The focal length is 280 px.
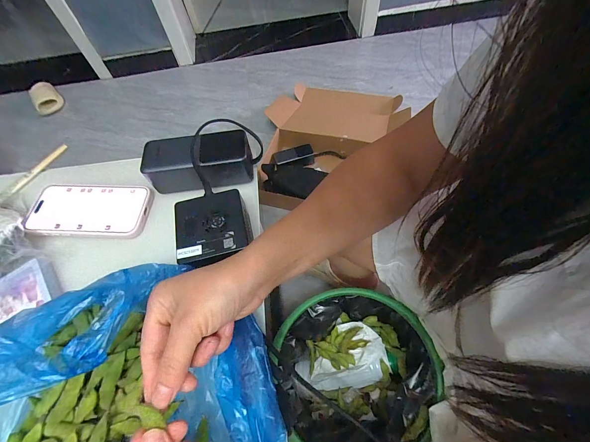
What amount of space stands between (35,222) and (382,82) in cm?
113.2

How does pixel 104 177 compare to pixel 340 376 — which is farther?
pixel 340 376

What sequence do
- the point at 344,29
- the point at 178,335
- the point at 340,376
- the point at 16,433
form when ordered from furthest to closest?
the point at 344,29 → the point at 340,376 → the point at 16,433 → the point at 178,335

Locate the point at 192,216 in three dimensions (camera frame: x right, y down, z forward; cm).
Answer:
(-11.1, -0.5, 30.1)

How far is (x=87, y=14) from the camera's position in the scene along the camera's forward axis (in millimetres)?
1082

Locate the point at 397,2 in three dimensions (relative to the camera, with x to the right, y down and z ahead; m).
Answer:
(0.449, -0.963, 1.219)

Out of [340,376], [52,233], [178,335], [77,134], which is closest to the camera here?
[178,335]

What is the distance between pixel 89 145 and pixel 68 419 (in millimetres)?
1064

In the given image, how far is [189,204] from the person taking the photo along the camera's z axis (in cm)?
30.9

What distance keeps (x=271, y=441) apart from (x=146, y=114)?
1190 mm

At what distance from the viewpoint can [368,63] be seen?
1.13 meters

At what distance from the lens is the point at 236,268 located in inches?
8.32

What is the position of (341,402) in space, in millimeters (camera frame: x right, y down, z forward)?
(78, 306, 468)

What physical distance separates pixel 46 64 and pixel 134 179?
139.8 centimetres

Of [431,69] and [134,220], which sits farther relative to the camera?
[431,69]

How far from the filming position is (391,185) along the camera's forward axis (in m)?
0.28

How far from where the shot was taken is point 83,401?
241mm

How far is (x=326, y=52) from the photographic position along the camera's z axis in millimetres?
1178

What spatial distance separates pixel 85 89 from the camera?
1.16m

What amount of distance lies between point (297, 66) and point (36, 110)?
1.05 metres

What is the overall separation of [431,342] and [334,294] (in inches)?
6.08

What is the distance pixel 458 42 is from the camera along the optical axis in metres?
1.11

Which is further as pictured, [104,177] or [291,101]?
[291,101]
